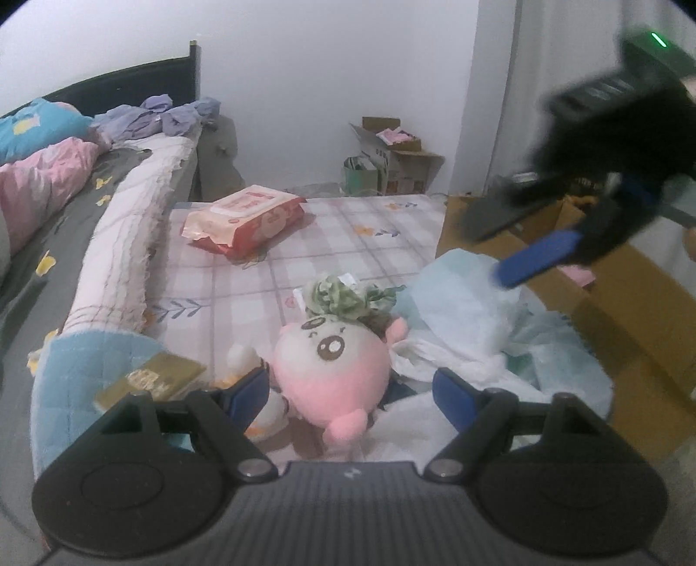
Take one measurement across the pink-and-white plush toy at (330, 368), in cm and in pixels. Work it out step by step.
Actual size ≈ 8.7 cm
Opposite edges: (275, 348), (385, 389)
Size in the image = √((385 - 275)² + (389 - 348)²) = 117 px
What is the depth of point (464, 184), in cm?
169.9
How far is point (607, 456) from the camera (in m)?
0.050
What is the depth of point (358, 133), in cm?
184.9
